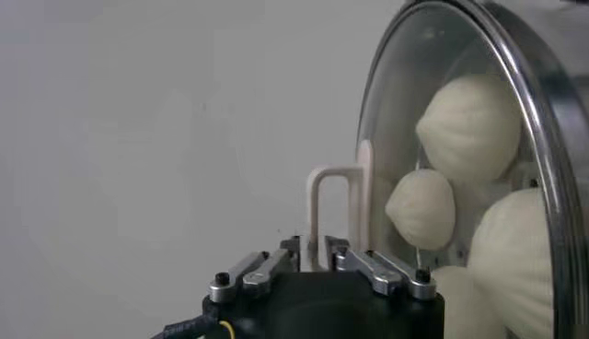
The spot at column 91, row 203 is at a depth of 22 inches.
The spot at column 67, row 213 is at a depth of 22 inches.
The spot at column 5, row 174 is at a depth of 22 inches.
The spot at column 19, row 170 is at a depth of 22 inches.
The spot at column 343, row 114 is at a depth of 22 inches.
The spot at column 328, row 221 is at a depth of 22 inches.
